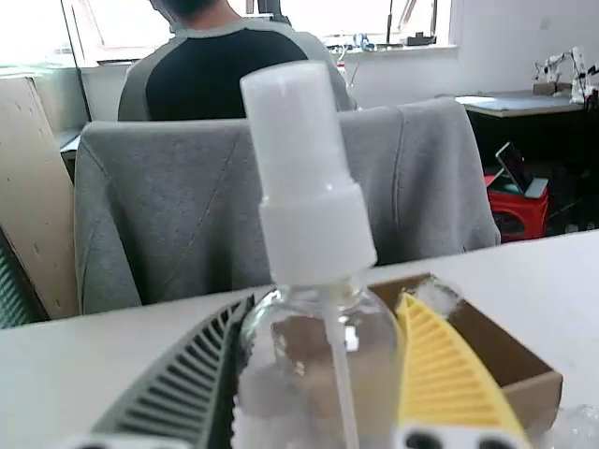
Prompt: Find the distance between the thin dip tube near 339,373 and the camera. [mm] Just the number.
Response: 90

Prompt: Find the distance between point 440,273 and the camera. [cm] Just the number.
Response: 49.2

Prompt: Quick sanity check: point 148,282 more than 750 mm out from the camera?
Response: no

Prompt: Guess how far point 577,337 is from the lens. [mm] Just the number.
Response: 377

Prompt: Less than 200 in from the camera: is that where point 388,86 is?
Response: yes

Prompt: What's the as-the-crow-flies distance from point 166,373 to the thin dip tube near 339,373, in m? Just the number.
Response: 0.036

